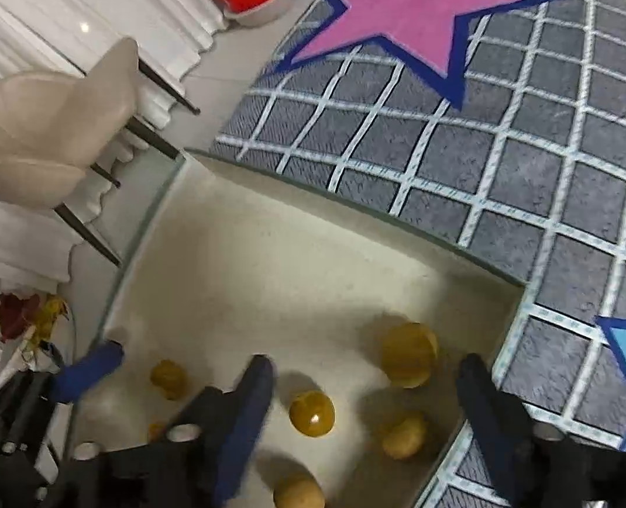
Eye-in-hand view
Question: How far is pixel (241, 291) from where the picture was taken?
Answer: Somewhere near 0.202 meters.

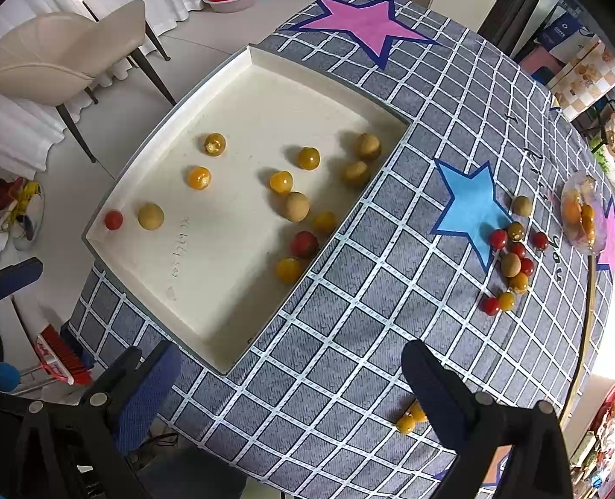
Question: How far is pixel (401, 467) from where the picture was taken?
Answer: Somewhere near 0.202 meters.

